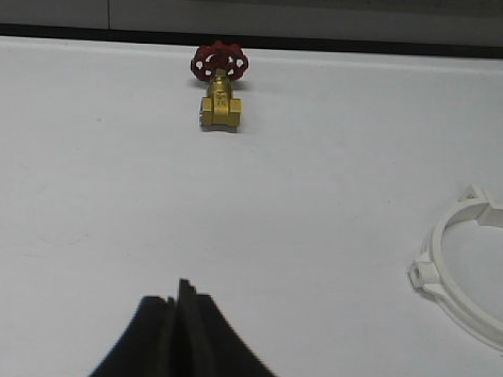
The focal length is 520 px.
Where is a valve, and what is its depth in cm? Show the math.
Pixel: (220, 63)
Opposite edges: (219, 41), (219, 124)
Size in the image = 124 − 41 = 83 px
Real size ≈ 7.3 cm
Depth = focal length × real size / size in the image = 520 × 7.3 / 83 = 45.7 cm
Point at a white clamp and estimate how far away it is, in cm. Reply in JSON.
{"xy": [427, 273], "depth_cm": 36.0}
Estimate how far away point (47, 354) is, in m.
0.328
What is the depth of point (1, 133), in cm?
44.6
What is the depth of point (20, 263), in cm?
36.8
